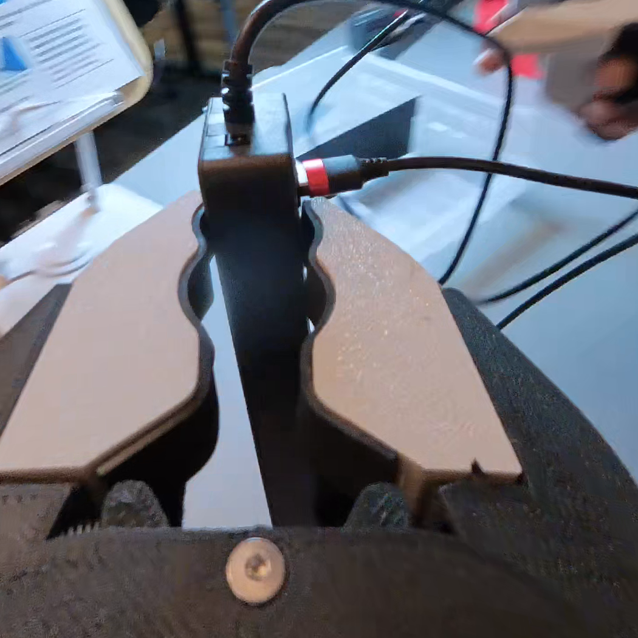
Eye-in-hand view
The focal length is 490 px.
What's the 3D distance the spot at pixel (542, 511) to the spot at pixel (161, 73)? -> Roughly 114 inches in a straight line.
Distance from camera: which is greater, the spot at pixel (466, 74) or the spot at pixel (499, 309)? -> I think the spot at pixel (466, 74).
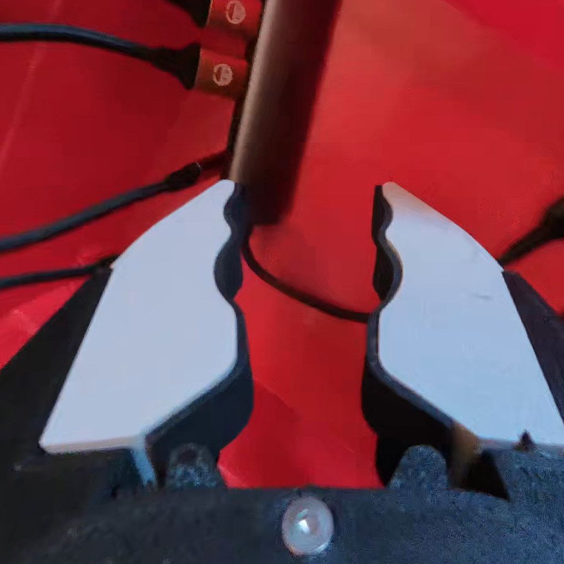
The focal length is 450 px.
What's the 3D distance the spot at pixel (312, 185) to the spot at pixel (376, 166)? -> Roughly 1 inch in a straight line.
Distance from camera: which is greater, the spot at pixel (376, 166) or the spot at pixel (298, 354)? -> I think the spot at pixel (298, 354).
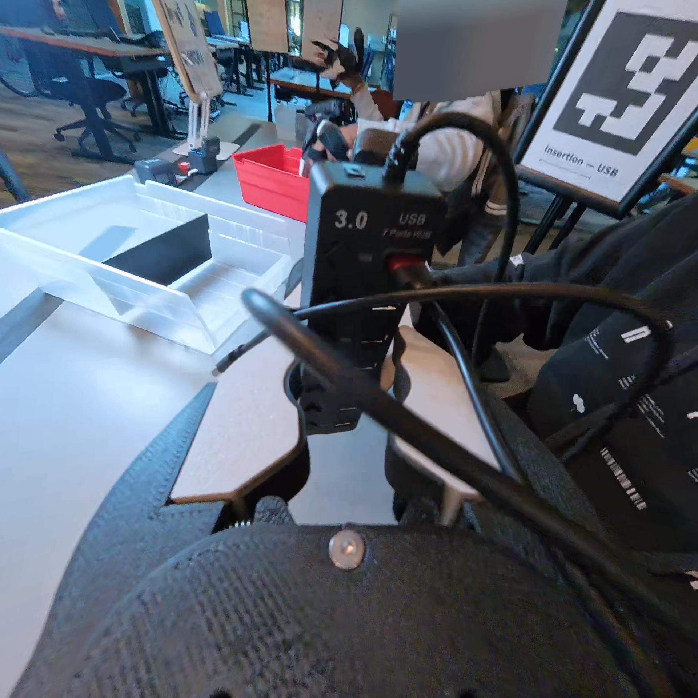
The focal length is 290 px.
What's the 3D distance the spot at pixel (596, 178) to the spot at pixel (139, 130)? -> Roughly 177 inches in a straight line.
Distance from camera: which is greater, the spot at pixel (596, 178) or the spot at pixel (69, 154)? -> I think the spot at pixel (69, 154).
